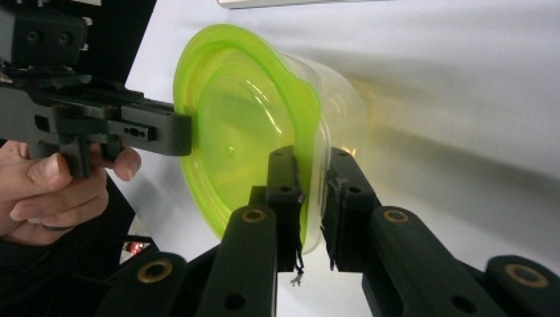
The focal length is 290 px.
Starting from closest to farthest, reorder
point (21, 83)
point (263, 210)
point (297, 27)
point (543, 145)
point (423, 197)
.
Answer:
point (263, 210) → point (543, 145) → point (423, 197) → point (21, 83) → point (297, 27)

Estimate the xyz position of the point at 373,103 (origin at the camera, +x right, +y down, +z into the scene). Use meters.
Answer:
(0.053, -0.031, 0.161)

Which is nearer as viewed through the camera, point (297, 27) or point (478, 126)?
point (478, 126)

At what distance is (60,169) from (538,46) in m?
0.245

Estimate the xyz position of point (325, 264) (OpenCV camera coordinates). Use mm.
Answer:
(26, 60, 161)

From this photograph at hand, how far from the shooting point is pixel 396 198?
0.143m

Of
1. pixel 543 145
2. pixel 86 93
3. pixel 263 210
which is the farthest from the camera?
pixel 86 93

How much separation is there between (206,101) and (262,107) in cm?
4.9

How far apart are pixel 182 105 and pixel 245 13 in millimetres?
150

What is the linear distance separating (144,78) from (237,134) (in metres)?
0.334

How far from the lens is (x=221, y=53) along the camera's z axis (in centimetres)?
13.7

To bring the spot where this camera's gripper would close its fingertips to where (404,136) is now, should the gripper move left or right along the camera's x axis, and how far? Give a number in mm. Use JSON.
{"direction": "right", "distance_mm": 55}

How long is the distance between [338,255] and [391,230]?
0.76 inches

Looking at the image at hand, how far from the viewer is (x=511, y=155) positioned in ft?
0.378

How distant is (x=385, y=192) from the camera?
0.147 metres

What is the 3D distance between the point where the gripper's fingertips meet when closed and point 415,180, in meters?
0.063

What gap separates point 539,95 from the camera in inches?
4.46

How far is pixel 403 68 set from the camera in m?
0.154

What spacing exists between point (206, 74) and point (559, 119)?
6.03 inches

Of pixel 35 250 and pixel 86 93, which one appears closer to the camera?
pixel 86 93

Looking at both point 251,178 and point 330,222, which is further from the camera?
point 251,178

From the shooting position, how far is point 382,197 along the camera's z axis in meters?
0.148

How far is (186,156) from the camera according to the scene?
0.177 metres

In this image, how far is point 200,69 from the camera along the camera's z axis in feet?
0.501

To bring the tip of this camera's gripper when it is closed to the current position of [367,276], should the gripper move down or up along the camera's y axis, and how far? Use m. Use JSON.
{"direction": "down", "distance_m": 0.023}

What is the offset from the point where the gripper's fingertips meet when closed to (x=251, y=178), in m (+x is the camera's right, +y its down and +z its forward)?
(-0.023, 0.004, 0.031)

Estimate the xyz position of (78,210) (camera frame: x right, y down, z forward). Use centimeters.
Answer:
(-14.4, 3.8, 20.4)
